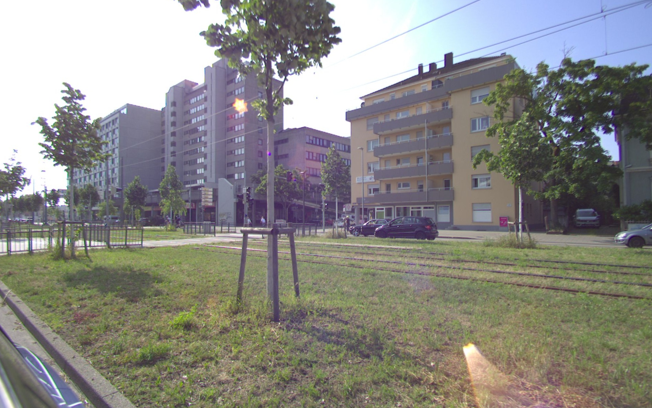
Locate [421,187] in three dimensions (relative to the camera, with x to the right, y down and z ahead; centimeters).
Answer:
(1087, -186, 3916)

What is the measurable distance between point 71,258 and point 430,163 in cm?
3386

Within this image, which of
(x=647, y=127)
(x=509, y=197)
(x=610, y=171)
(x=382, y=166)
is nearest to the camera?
(x=647, y=127)

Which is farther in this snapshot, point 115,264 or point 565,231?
point 565,231

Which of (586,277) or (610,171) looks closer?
(586,277)

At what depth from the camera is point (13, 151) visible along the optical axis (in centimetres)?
2539

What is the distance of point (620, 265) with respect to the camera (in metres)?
9.48

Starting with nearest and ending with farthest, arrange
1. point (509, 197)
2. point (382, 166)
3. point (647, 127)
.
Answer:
1. point (647, 127)
2. point (509, 197)
3. point (382, 166)

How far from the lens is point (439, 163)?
37885 millimetres

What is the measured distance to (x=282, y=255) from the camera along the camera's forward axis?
12740 millimetres

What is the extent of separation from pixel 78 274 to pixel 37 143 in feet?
17.8

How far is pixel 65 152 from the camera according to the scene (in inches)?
455

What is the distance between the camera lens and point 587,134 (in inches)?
952

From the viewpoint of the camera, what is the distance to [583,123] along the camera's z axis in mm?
27079

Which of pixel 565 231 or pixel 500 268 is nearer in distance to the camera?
pixel 500 268

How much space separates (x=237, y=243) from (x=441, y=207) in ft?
84.2

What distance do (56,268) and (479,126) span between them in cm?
3469

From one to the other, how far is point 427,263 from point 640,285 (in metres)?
4.58

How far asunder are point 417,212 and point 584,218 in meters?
15.4

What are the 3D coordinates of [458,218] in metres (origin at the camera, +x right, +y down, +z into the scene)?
(13.42, 1.41, 35.02)

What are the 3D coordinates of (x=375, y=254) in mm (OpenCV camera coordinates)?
(1788, 1780, 12523)

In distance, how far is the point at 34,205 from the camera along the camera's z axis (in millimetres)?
69758

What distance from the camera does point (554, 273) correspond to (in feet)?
27.1
